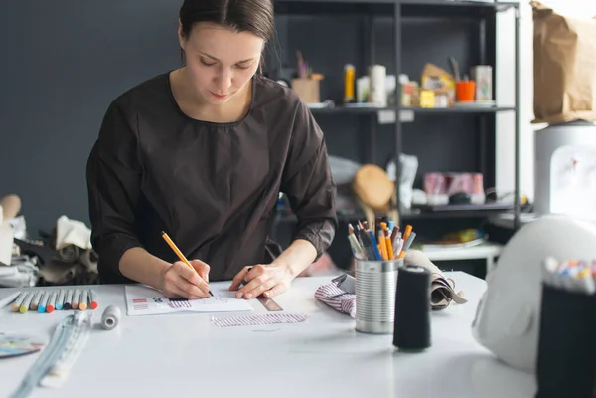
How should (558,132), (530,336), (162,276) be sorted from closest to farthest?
(530,336) < (162,276) < (558,132)

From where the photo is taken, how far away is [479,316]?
3.71 feet

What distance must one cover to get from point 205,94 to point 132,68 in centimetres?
223

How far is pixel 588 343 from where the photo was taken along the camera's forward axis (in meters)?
0.84

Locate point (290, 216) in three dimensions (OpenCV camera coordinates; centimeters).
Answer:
(-4, 9, 372)

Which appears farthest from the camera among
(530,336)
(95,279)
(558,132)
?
(558,132)

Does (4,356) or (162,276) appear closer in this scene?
(4,356)

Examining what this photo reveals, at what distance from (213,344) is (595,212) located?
2.83 m

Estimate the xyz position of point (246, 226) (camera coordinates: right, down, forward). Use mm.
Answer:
(-132, 70, 1901)

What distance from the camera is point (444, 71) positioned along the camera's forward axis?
163 inches

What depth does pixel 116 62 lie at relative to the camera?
150 inches

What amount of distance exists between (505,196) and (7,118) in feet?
8.79

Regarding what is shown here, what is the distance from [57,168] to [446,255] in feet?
6.69

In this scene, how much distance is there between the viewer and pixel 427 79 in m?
3.94

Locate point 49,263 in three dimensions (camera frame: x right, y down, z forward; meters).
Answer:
(-0.98, 0.25, 2.91)

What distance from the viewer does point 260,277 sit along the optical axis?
1611mm

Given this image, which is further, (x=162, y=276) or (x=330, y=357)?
(x=162, y=276)

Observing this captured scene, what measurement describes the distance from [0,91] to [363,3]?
191 cm

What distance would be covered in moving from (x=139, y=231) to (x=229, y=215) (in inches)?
10.1

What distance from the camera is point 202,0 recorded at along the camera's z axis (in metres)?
1.68

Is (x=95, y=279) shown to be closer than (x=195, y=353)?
No

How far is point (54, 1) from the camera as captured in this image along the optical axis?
12.3ft

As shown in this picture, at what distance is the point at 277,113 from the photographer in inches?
76.2
